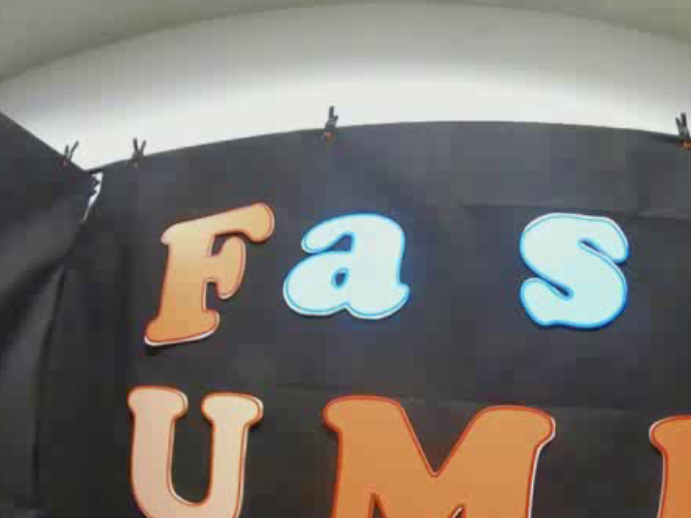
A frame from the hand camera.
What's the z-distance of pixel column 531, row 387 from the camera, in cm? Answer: Roughly 71.3 centimeters
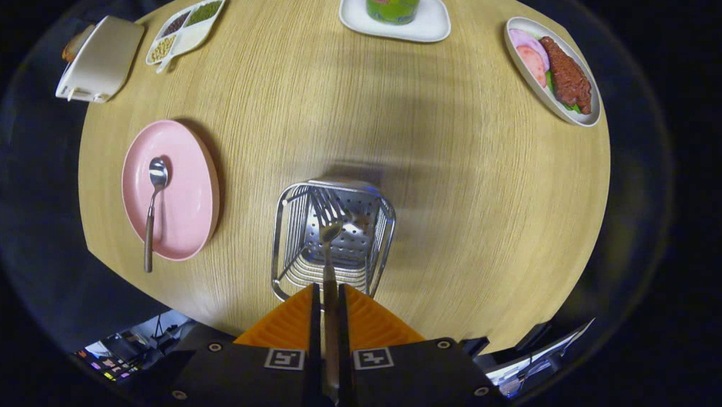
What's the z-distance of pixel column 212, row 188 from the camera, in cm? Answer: Roughly 21.8 centimeters
